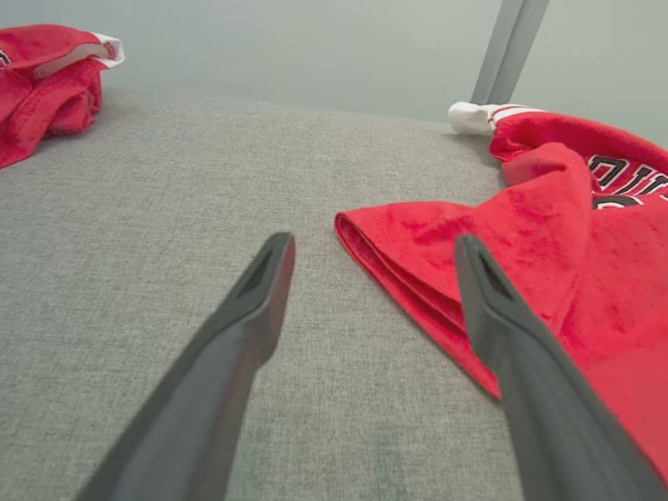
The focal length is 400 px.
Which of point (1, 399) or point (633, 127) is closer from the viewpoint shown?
point (1, 399)

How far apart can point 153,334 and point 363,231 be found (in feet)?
0.35

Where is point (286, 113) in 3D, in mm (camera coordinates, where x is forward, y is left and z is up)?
(356, 43, 124)

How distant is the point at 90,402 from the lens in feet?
0.50

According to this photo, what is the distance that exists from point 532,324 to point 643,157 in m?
0.29

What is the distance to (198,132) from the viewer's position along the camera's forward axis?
0.30 meters

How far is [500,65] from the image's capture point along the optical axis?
62.4cm

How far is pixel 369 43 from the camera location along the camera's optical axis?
602 mm

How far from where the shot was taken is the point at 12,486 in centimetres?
13.3

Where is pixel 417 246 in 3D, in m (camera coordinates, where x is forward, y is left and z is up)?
(0.211, -0.045, 0.003)

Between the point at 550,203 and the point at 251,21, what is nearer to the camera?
the point at 550,203

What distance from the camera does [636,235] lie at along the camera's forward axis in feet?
0.68

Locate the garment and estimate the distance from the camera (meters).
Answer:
[602, 271], 0.201 meters

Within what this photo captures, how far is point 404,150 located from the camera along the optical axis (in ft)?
1.04

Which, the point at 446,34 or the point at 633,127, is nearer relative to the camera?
the point at 446,34

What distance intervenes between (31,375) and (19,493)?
0.139 feet

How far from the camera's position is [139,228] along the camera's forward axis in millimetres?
219

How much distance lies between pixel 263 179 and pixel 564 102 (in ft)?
2.11
